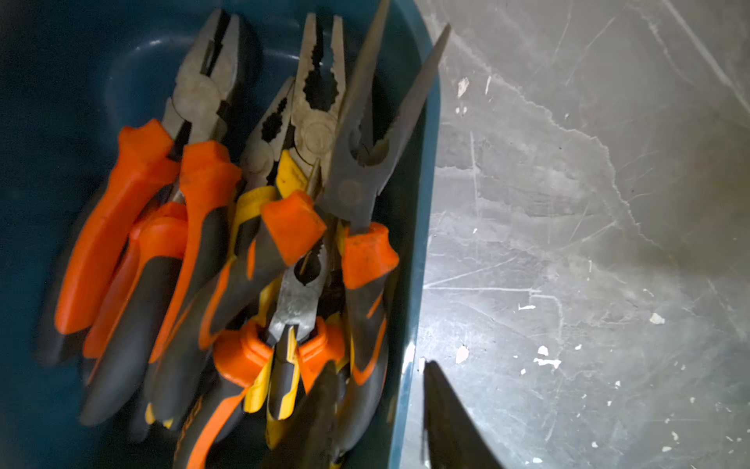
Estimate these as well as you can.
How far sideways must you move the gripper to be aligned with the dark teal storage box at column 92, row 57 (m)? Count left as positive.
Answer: 0.127
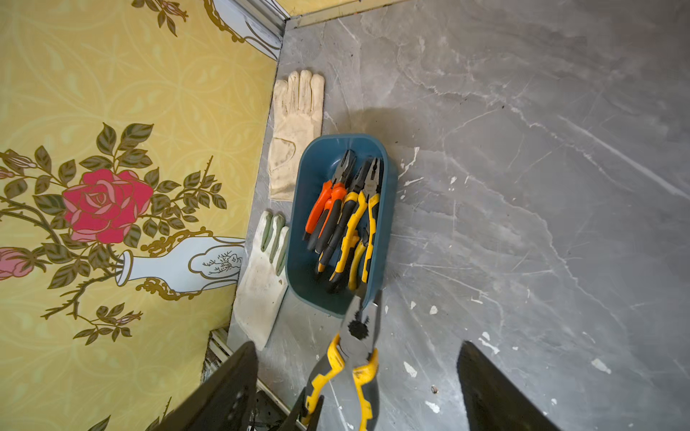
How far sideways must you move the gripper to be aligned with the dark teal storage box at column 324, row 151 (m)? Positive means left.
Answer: 0.045
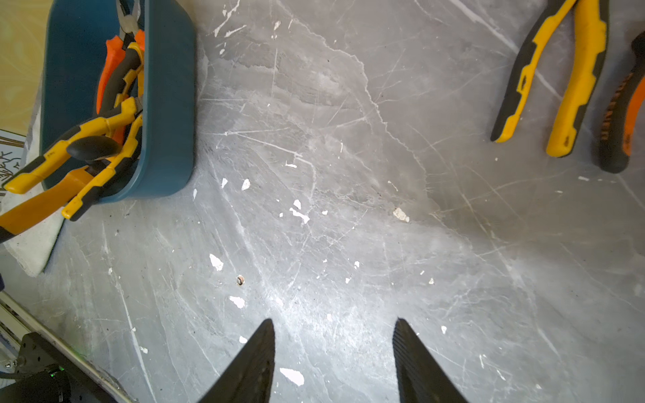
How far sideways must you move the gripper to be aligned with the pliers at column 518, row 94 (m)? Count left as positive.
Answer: -0.140
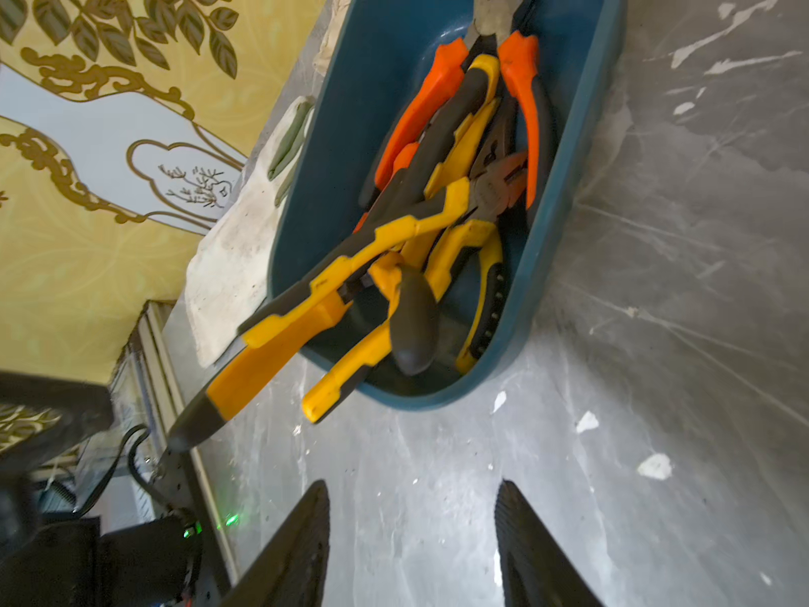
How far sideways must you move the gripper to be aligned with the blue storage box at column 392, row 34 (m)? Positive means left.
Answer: 0.010
